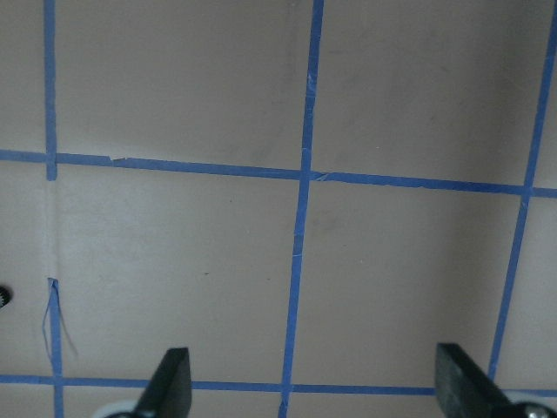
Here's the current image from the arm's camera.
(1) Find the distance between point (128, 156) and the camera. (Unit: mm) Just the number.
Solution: 393
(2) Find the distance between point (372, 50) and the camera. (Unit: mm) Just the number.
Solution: 389
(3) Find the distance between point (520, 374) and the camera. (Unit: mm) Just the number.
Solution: 473
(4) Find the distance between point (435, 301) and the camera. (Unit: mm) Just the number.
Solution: 446
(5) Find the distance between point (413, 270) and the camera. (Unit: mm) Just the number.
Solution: 437
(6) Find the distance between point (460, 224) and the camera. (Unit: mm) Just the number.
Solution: 431
